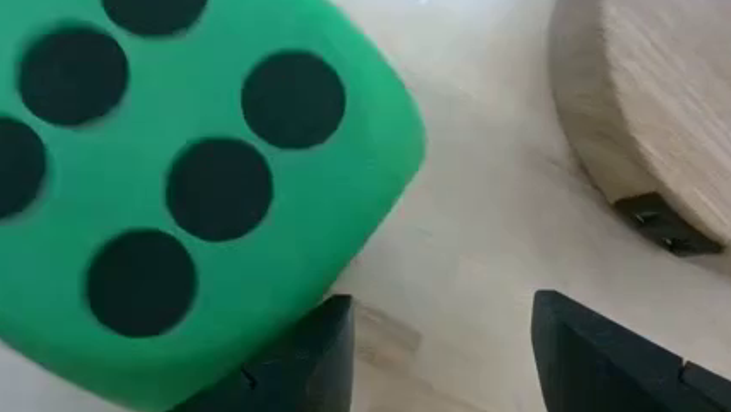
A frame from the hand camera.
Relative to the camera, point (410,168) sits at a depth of 10 centimetres.
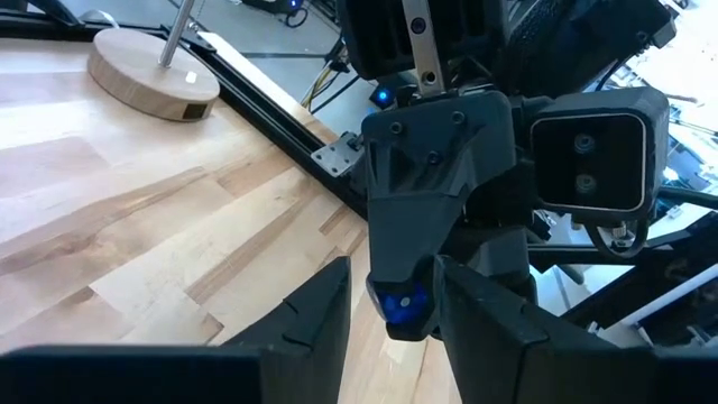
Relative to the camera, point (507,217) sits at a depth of 17 centimetres.
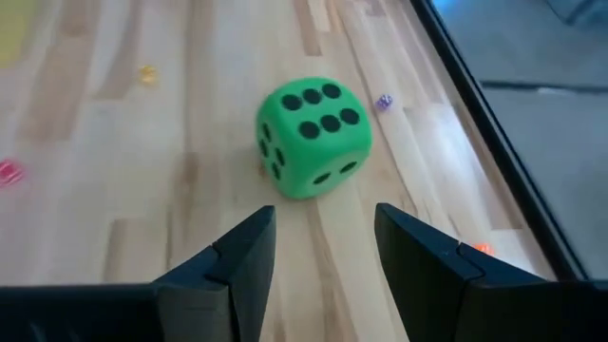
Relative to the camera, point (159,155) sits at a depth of 28 centimetres.
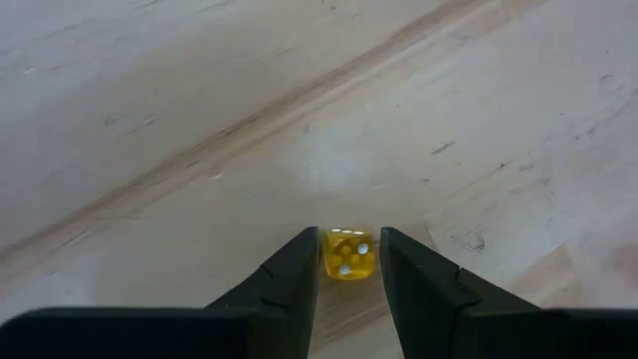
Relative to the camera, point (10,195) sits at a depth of 9 centimetres.
